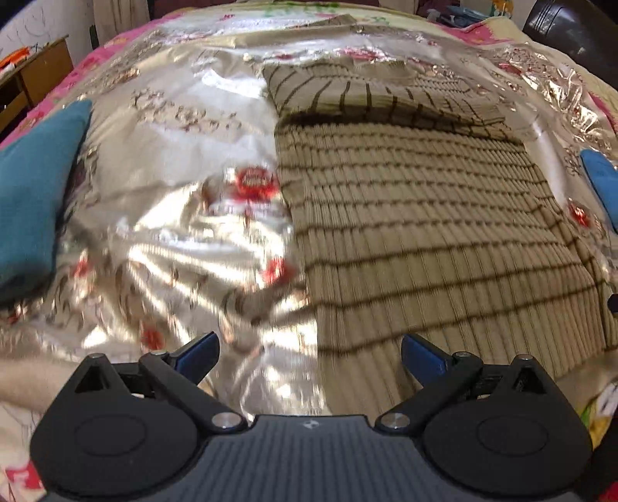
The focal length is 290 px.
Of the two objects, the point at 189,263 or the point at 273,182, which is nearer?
the point at 189,263

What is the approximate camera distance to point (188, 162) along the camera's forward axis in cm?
24.6

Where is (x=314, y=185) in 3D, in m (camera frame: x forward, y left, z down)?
(0.237, -0.003, -0.071)

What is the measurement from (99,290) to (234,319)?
11.8cm

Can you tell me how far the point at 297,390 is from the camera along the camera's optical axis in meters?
0.163

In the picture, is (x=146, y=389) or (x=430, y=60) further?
(x=430, y=60)

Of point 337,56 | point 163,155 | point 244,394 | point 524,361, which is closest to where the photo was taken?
point 524,361

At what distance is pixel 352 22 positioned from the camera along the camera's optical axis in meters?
0.645

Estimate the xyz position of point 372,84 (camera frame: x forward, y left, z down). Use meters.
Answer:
(0.325, -0.083, -0.248)

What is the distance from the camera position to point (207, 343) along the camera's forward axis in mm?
125

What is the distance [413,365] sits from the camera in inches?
4.87

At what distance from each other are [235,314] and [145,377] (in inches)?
4.19

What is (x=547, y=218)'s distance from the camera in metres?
0.237

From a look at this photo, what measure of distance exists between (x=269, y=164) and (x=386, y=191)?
111 millimetres

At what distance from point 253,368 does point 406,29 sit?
1050mm

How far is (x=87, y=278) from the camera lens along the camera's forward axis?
0.188 meters

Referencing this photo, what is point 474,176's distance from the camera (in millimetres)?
266
